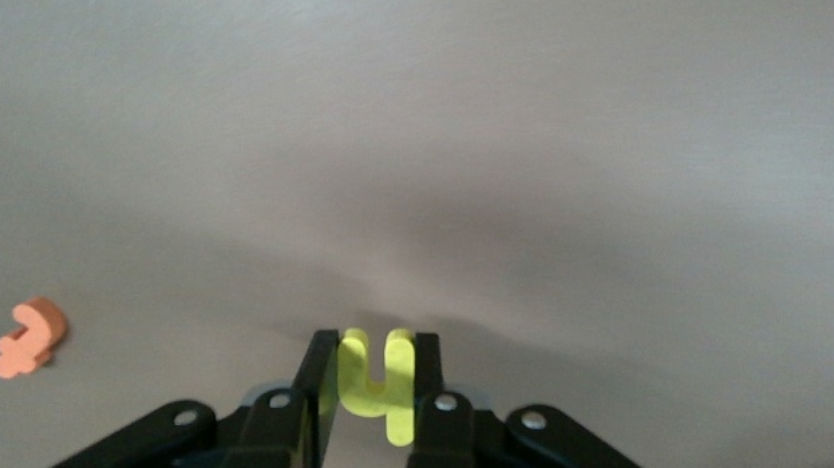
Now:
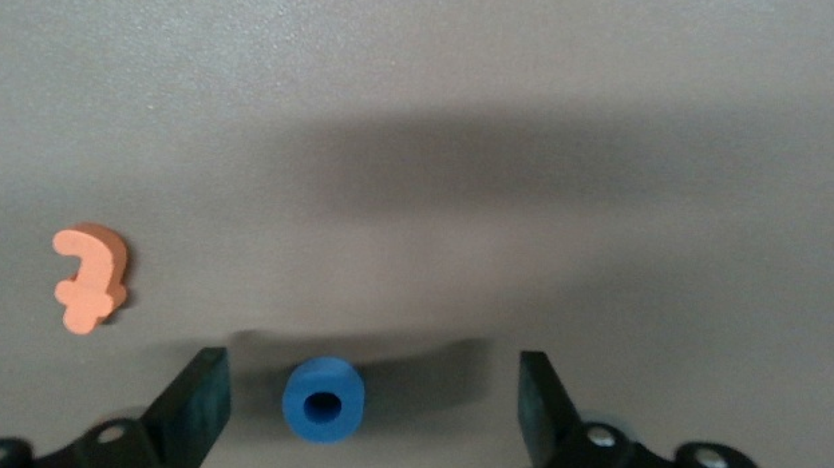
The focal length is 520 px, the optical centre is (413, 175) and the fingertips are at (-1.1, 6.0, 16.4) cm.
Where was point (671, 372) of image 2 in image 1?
out of view
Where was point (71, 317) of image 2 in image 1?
[0, 364]
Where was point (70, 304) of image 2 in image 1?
[4, 354]
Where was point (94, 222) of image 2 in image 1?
[50, 300]
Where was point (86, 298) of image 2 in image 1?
[17, 354]
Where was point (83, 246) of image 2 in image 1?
[33, 319]
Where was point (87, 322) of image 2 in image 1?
[11, 371]
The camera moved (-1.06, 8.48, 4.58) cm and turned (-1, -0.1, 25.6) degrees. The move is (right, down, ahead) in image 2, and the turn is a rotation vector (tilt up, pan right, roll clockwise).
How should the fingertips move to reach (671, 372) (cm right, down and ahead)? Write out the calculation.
Same point in image 1: out of view, so can't triangulate
Depth ≈ 16.5 cm
Right of the camera = (x - centre x) · depth / focal length = (671 - 413) · 16.5 / 520 = 8.2 cm
Down from the camera = (y - centre y) · depth / focal length = (372 - 175) · 16.5 / 520 = 6.3 cm
Offset = (right, down, depth) - fingertips = (8.2, 6.3, 16.5) - (-1.1, 6.0, 16.4) = (9.3, 0.3, 0.1) cm
Between the fingers? no
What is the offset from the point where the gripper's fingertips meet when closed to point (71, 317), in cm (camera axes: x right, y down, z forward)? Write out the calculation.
Same point in image 1: (0, 364)
Lens distortion: small
Without the rotation = (0, 364) rotated by (1, 0.1, -25.6) degrees = (124, 511)
Parallax in y = 511 - 317 = 194 px
Pixels from centre = 511 - 175 = 336 px
Depth = (focal length · move down - pixels from centre · move ahead) / parallax = (520 · 8.48 - 336 · 4.58) / 194 = (4409.6 - 1538.88) / 194 = 2870.72 / 194 = 14.8 cm
Right of the camera = (x - centre x) · depth / focal length = (71 - 413) · 14.8 / 520 = -9.7 cm
Down from the camera = (y - centre y) · depth / focal length = (317 - 175) · 14.8 / 520 = 4.0 cm
Offset = (right, down, depth) - fingertips = (-9.7, 4.0, 14.8) - (-1.1, 6.0, 16.4) = (-8.6, -2.0, -1.6) cm
Between the fingers? no
